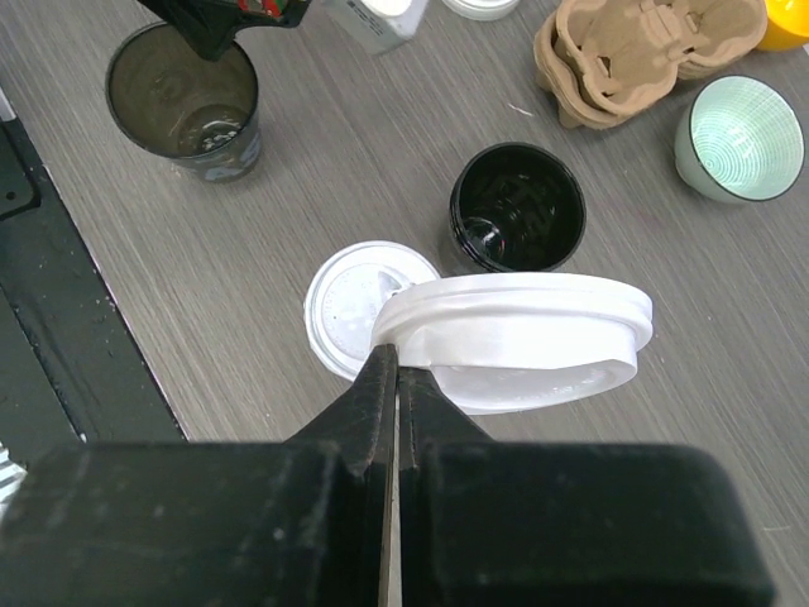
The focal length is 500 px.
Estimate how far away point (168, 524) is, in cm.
3.1
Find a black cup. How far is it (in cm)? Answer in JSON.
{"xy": [518, 215], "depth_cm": 38.6}
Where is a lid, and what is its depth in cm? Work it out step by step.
Position in the image: (352, 285)
Edge pixels: (314, 350), (403, 245)
Size in pixels = sqrt((403 - 314)^2 + (350 - 245)^2) = 138 px
Real size ≈ 8.2 cm
Distance from the camera = focal length * real size / size in pixels = 500 * 8.2 / 138 = 29.7 cm
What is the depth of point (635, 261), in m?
0.444
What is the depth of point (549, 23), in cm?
39.1
